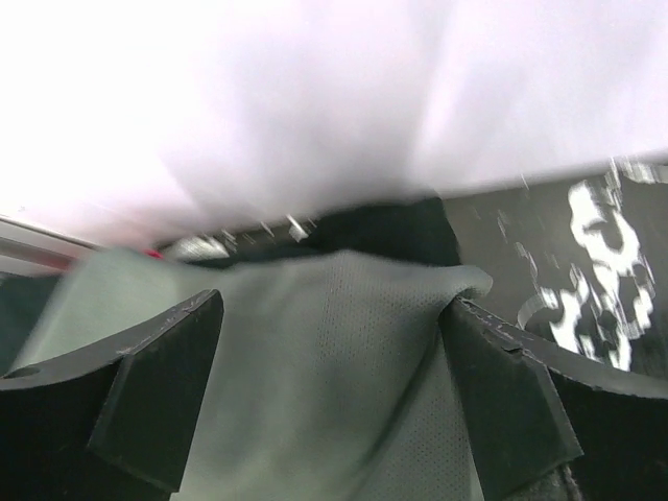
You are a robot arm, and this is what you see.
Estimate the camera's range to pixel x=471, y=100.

Somewhere near 15.3 centimetres.

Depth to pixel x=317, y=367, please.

Roughly 14.1 centimetres.

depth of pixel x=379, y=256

That's 18.0 centimetres.

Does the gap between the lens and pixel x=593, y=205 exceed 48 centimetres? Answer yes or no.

No.

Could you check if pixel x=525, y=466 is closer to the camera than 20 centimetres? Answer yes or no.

Yes.

